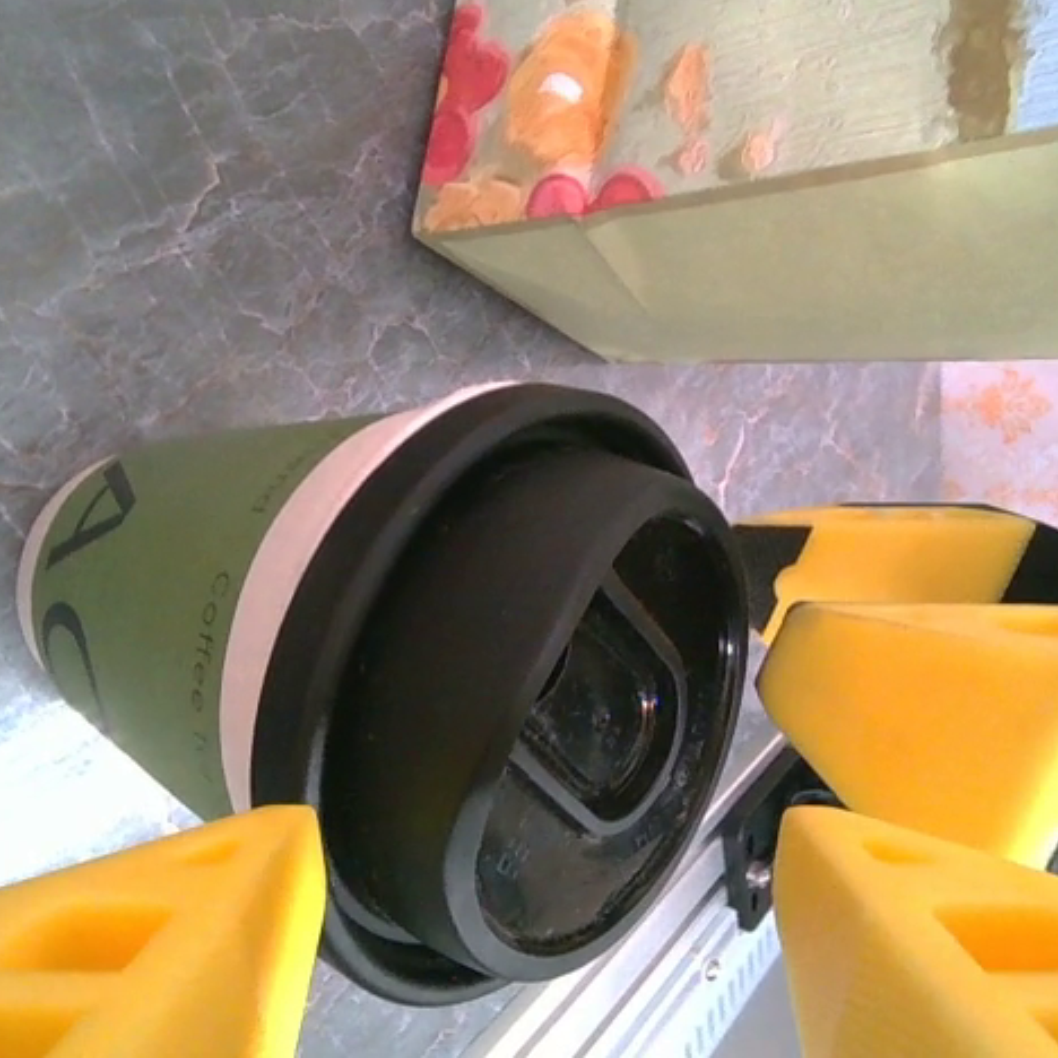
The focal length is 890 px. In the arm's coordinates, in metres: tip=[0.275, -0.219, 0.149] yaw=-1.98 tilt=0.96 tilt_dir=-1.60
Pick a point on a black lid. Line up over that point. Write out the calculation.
Black lid: pixel (498, 701)
Spot straight below the gripper: (122, 684)
Gap right in the image ≈ -0.001 m
Gap up in the image ≈ 0.015 m
Image right, in the arm's axes = (cos(yaw), sin(yaw)) = (cos(-1.98), sin(-1.98)) = (-0.398, -0.917)
Image up, in the arm's axes = (-sin(yaw), cos(yaw)) = (0.917, -0.398)
Move = gap right * image right + gap up * image up = -0.001 * (-0.398, -0.917) + 0.015 * (0.917, -0.398) = (0.014, -0.005) m
Goal = tip + move = (0.275, -0.219) + (0.014, -0.005) = (0.289, -0.224) m
Length of the move = sqrt(0.014^2 + (-0.005)^2) = 0.015 m
Lined up to begin with (within 0.02 m)? 0.015 < 0.02, so yes
